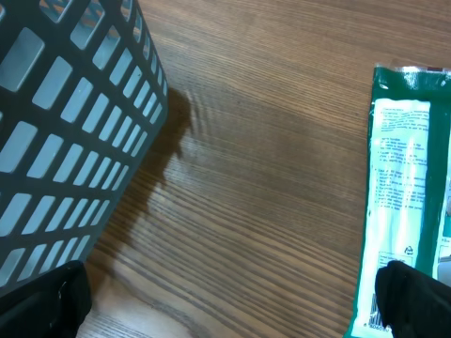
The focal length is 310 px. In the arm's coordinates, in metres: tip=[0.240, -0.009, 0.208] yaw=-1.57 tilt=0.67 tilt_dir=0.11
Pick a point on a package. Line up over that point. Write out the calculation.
Package: pixel (442, 117)
Spot straight below the gripper: (253, 248)
Offset right in the image ≈ 0.187 m
Offset up in the image ≈ 0.130 m
Image right, in the arm's axes = (cos(yaw), sin(yaw)) = (cos(-1.57), sin(-1.57)) = (0.001, -1.000)
Image up, in the arm's axes = (-sin(yaw), cos(yaw)) = (1.000, 0.001)
Move = offset right × image right + offset up × image up = 0.187 × (0.001, -1.000) + 0.130 × (1.000, 0.001) = (0.130, -0.187) m
Target = tip + move = (0.240, -0.009) + (0.130, -0.187) = (0.370, -0.196) m
Distance to move = √(0.130² + (-0.187)²) = 0.228 m
Lined up already (within 0.02 m)? 0.228 ≥ 0.02, so no
